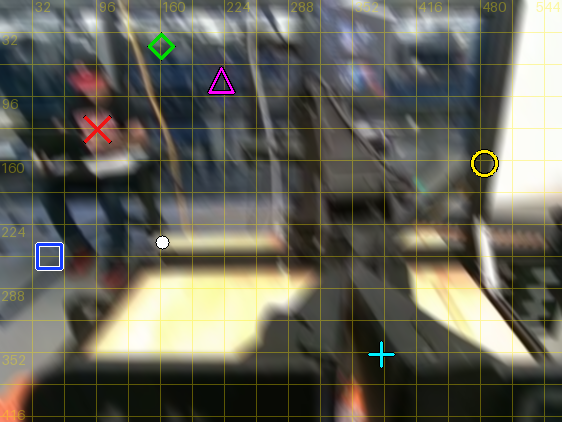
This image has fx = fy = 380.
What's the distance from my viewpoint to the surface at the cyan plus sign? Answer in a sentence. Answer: From the viewpoint of this photo, the surface at the cyan plus sign is 0.07 m away.
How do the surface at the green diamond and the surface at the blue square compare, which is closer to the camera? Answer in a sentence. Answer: Of the surface at the green diamond and the surface at the blue square, the one in front from the camera's view is the surface at the blue square.
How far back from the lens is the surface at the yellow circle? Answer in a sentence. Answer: From the lens, the surface at the yellow circle is about 0.67 m away.
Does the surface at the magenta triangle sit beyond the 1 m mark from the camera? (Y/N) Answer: Y
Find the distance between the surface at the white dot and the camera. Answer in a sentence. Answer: The surface at the white dot has a depth from the camera of 0.97 m.
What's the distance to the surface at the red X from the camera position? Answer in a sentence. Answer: The estimated depth of the surface at the red X from the camera is 2.14 m.
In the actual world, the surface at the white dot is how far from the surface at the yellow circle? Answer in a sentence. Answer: A string stretched from the surface at the white dot to the surface at the yellow circle would measure 0.75 m.
